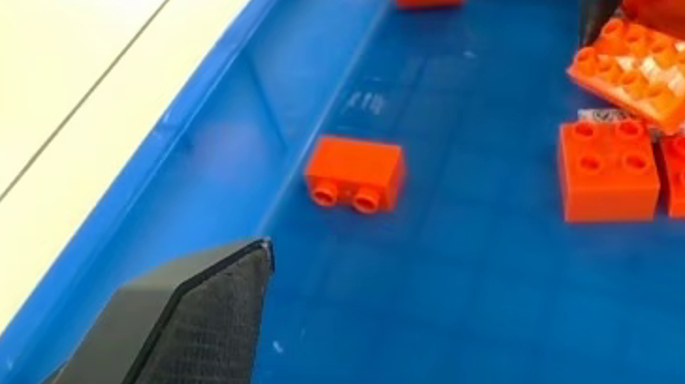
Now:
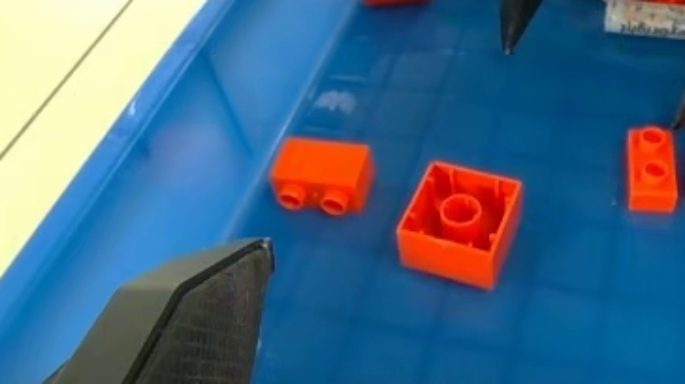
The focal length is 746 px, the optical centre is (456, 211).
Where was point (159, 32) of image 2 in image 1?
[195, 30]
